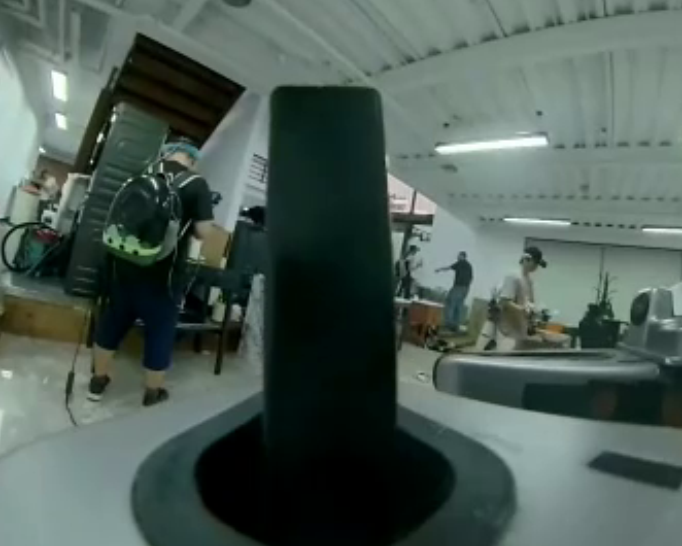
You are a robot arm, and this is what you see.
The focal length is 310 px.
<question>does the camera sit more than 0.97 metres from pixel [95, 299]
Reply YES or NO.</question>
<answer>YES</answer>
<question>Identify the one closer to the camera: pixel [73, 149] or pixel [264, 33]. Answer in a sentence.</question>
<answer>Pixel [264, 33] is in front.</answer>
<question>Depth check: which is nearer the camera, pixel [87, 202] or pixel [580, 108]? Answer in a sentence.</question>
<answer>The nearer one is pixel [87, 202].</answer>
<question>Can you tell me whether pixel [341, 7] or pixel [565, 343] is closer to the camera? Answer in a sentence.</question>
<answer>Pixel [341, 7] sits closer.</answer>
